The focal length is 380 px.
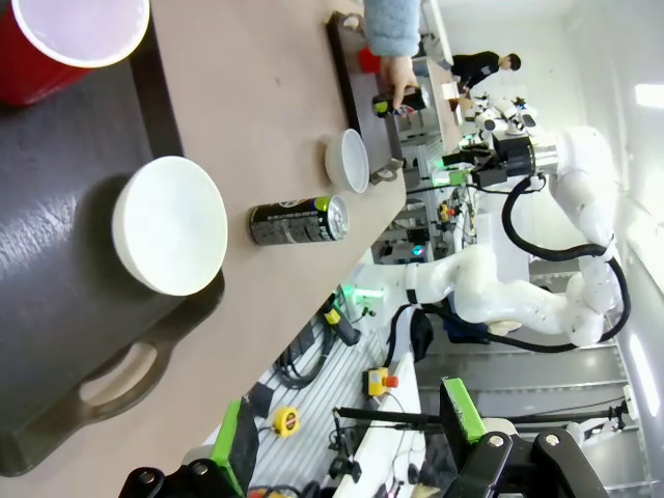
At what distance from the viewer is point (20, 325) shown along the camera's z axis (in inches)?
8.35

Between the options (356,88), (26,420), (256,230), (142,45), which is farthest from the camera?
(356,88)

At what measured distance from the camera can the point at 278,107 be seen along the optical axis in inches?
20.50

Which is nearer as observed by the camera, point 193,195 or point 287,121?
point 193,195

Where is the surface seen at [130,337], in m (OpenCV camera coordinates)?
(-0.178, 0.074, 0.311)

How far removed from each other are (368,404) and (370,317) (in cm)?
31.5

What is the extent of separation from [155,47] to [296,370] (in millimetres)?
654

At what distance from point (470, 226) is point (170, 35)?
1875mm

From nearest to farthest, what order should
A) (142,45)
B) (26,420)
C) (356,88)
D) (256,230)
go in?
(26,420)
(142,45)
(256,230)
(356,88)

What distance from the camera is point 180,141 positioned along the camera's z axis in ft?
1.07

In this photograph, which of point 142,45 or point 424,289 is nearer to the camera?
point 142,45

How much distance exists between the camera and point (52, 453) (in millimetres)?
218

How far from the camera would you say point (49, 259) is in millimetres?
239

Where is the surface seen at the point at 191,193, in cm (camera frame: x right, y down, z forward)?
(-11.8, -5.7, 32.0)

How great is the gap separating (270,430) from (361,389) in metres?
0.47

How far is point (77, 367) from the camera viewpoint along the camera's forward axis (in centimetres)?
25.6

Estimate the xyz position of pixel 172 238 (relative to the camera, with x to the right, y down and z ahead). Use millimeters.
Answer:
(-131, -17, 309)

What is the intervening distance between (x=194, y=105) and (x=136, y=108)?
0.08 metres

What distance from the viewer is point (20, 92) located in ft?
0.57

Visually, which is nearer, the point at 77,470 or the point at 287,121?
the point at 77,470

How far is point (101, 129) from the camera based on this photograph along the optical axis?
0.28 meters

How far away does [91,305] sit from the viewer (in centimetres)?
27.4

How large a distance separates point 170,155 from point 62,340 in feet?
0.64
